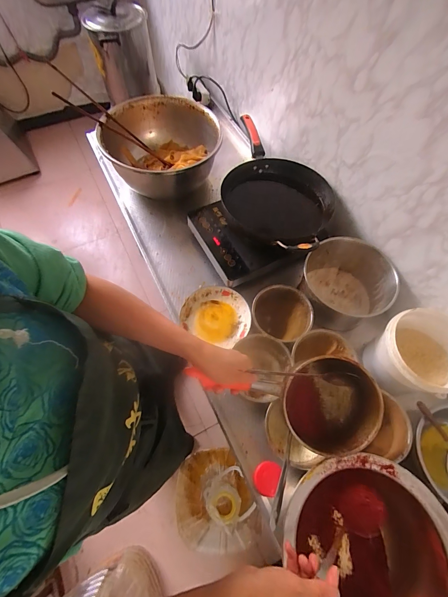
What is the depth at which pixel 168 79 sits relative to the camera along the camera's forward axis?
5.718 feet

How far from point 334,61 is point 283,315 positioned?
0.619 meters

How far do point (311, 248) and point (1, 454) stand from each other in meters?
0.667

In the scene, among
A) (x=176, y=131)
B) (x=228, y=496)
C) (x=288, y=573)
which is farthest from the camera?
(x=176, y=131)

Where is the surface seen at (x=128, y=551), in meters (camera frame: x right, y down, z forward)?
(-0.343, 0.907, 1.043)

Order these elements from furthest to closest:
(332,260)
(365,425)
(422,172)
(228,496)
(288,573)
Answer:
(332,260) > (228,496) > (422,172) > (365,425) > (288,573)

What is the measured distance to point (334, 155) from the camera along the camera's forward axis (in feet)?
2.668

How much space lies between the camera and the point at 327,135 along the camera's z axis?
2.653 feet

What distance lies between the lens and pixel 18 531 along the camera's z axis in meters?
0.190

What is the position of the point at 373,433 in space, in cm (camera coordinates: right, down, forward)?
(26.2, 23.6, 51.0)

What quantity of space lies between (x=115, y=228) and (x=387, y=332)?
1592mm

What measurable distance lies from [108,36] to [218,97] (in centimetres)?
45.5

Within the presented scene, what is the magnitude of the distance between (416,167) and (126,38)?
4.067 ft

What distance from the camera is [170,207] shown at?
99.9 centimetres

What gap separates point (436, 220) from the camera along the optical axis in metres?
0.610

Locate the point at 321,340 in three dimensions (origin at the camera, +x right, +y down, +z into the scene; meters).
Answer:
(0.242, 0.105, 0.723)

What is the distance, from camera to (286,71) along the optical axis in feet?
2.741

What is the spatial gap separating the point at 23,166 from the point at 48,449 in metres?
2.121

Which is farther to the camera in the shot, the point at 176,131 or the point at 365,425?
the point at 176,131

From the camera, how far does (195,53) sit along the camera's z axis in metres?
1.345

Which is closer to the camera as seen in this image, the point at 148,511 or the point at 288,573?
the point at 288,573

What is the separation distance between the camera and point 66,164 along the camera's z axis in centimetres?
195.7
